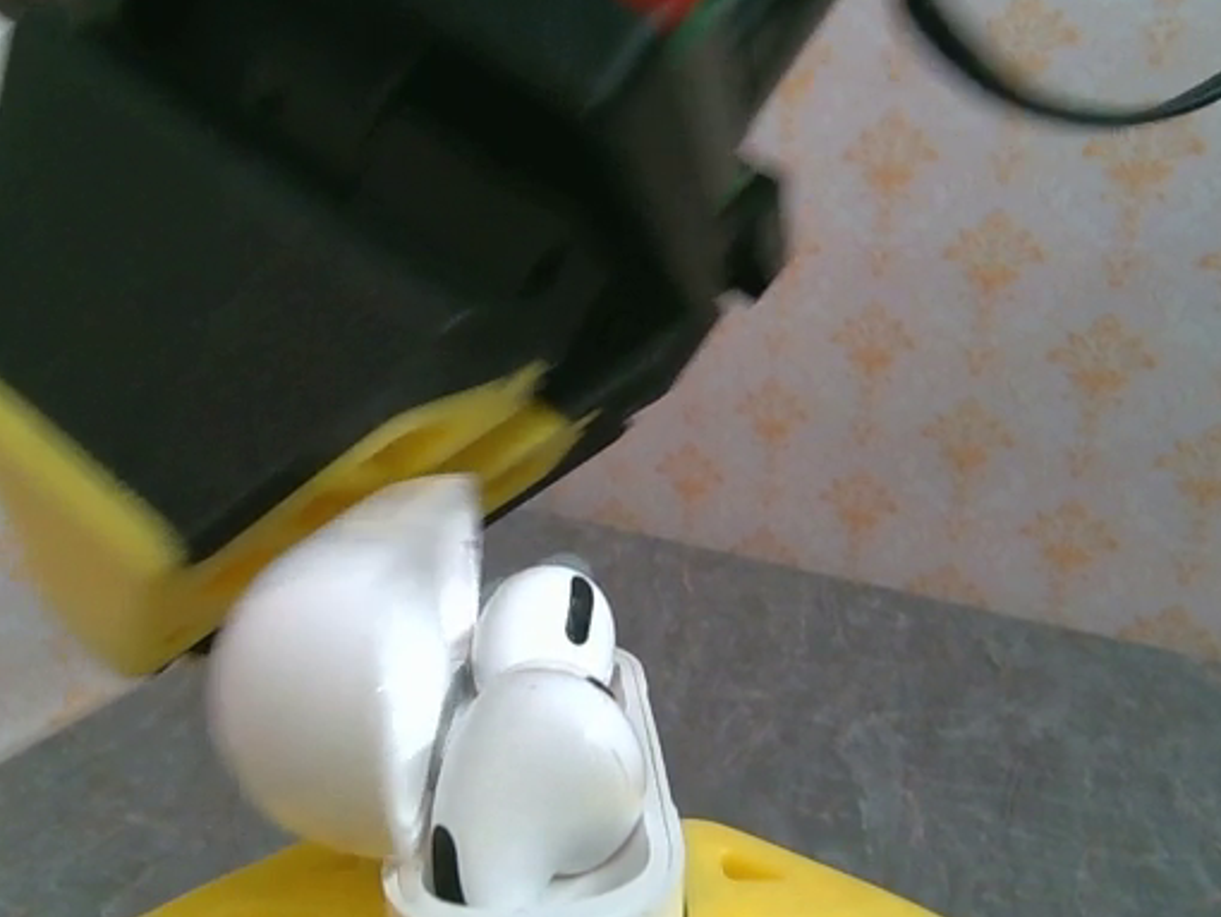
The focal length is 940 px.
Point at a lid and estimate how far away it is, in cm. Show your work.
Location: (341, 650)
Edge pixels: (229, 619), (456, 677)
Size in pixels = √((456 − 229)² + (677 − 619)²) = 234 px
Real size ≈ 1.6 cm
Depth = focal length × real size / size in pixels = 940 × 1.6 / 234 = 6.4 cm
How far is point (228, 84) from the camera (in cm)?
9.6
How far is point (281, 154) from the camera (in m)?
0.088
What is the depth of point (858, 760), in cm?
48.5
